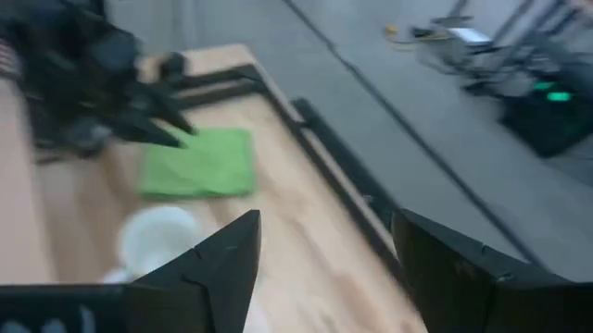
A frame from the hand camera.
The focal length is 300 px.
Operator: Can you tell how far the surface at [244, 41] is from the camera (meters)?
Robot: approx. 2.26 m
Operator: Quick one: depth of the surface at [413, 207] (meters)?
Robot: approx. 1.73 m
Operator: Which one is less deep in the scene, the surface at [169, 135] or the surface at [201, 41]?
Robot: the surface at [169, 135]
